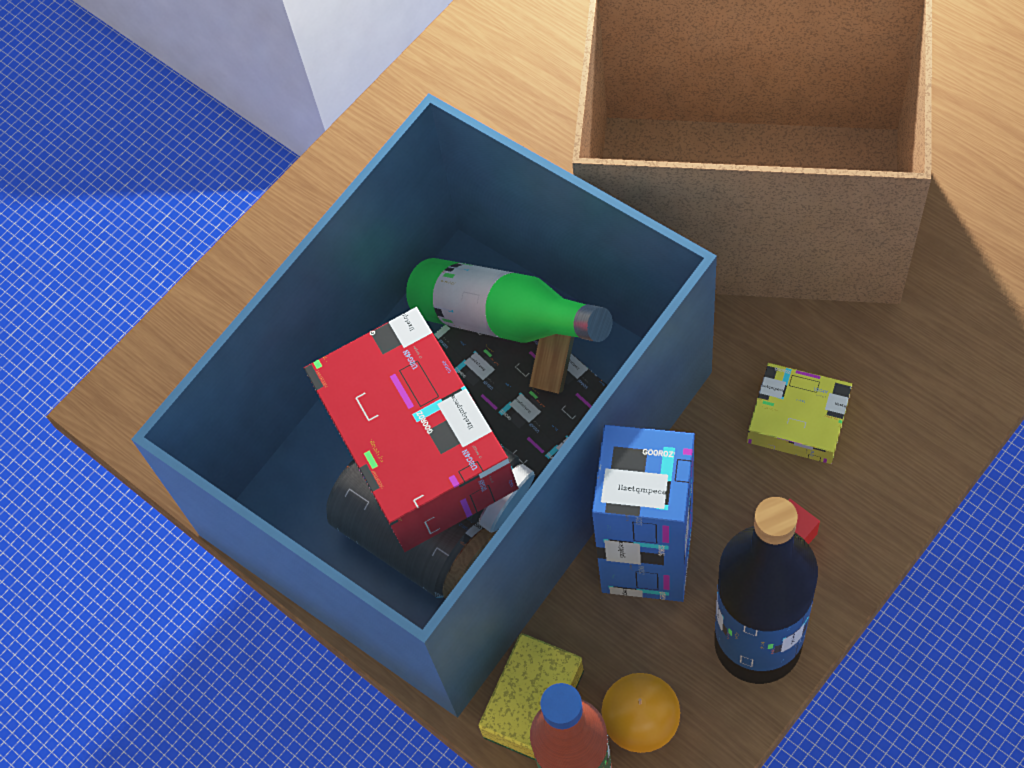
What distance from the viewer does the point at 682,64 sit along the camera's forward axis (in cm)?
164.6

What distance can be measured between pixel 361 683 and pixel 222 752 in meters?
0.20

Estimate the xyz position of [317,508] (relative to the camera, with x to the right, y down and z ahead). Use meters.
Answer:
(-0.179, 0.115, 1.582)

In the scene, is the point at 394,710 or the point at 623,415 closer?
the point at 623,415

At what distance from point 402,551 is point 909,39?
0.66 metres

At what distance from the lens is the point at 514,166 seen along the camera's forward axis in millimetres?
1501

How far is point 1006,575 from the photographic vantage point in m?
2.31

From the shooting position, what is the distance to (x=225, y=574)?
7.884 ft

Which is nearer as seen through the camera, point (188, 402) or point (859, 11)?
point (188, 402)

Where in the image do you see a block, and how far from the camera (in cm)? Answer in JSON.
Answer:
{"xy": [552, 363], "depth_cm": 156.6}

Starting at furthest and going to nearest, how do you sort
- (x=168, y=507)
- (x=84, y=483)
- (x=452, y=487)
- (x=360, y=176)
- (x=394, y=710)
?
(x=84, y=483) > (x=394, y=710) > (x=168, y=507) > (x=360, y=176) > (x=452, y=487)

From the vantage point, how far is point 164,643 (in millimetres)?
2367

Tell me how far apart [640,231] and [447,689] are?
415 millimetres

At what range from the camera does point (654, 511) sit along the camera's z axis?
1345 millimetres

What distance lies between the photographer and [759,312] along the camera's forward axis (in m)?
1.63

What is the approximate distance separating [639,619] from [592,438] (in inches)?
8.36

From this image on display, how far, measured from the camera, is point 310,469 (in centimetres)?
160.0

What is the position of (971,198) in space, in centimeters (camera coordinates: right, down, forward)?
(44.6, -18.0, 166.7)
